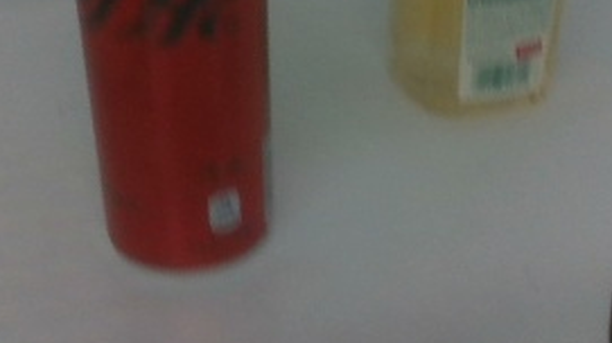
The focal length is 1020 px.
The red can @ (163, 25) vs the spot at (208, 190): is the first one farther from the camera?
No.
I need the actual distance from the red can @ (163, 25) to the spot at (360, 109), not the on-screen one.
6.9 inches.
How far from the camera would you say the spot at (93, 190) is?
15.4 inches.
How far off is the spot at (441, 287) from whoever took this picture?
13.7 inches.
Has the spot at (360, 109) got more than 8 inches of space between it and the camera?
Yes.
How much distance separates the camera from the spot at (177, 111)?
11.8 inches.
Depth reading at the spot at (432, 14)?
15.9 inches.
